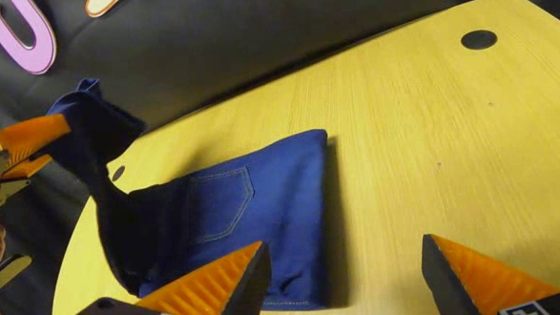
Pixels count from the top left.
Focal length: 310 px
[INFO] the spot at (364, 21) depth (from camera) (centimetres): 49.3
[INFO] the spot at (504, 204) observed depth (centimetres): 20.9
[INFO] the spot at (484, 274) camera distance (centimetres): 9.5
[INFO] the spot at (559, 158) distance from viewpoint (centimetres): 19.2
[INFO] estimated depth of the spot at (138, 50) (centimetres): 56.6
[INFO] the spot at (141, 92) depth (centimetres): 66.0
[INFO] depth of the spot at (482, 16) (centimetres): 37.5
[INFO] range the spot at (364, 21) to the spot at (141, 92) (centimetres): 52.9
